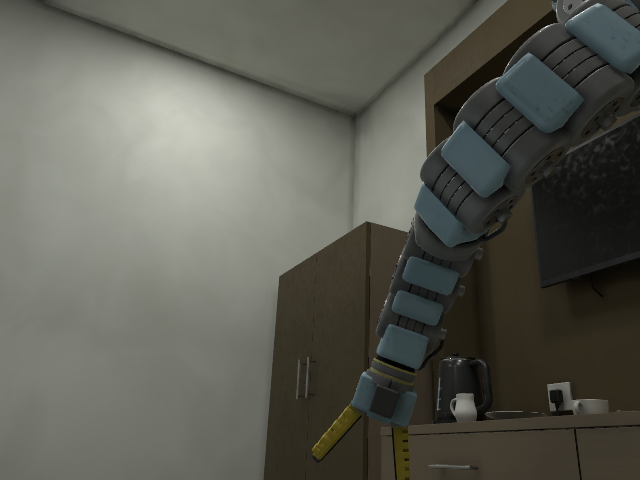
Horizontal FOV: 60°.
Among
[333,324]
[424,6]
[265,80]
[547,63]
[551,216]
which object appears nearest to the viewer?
[547,63]

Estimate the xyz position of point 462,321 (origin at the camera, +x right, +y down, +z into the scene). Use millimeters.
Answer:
(533, 305, 2067)

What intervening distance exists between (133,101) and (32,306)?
113.3 centimetres

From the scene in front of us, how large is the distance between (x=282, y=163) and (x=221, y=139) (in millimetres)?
366

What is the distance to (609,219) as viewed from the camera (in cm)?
162.6

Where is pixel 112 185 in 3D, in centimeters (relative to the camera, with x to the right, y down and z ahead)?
(-98.2, -25.8, 261.5)

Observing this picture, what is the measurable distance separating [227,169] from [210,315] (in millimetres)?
795

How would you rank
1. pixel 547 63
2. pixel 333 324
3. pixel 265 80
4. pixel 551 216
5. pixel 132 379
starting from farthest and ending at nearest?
pixel 265 80
pixel 132 379
pixel 333 324
pixel 551 216
pixel 547 63

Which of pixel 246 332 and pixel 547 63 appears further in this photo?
pixel 246 332

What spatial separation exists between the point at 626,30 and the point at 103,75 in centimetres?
271.3

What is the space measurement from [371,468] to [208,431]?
942mm

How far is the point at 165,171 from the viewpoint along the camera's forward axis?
2768mm

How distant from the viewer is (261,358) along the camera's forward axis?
2.69m

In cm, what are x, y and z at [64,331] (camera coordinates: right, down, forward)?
(-107.2, 38.4, 231.8)

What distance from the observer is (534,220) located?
6.177 ft

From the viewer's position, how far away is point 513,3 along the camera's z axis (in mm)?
2058

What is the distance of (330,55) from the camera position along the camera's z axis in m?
3.00

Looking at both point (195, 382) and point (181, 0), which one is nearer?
point (195, 382)

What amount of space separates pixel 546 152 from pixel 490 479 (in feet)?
3.47

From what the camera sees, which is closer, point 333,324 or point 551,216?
point 551,216

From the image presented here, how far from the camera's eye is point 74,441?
2208 mm

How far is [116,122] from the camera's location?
2726mm

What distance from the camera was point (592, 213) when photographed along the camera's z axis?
1.68 m
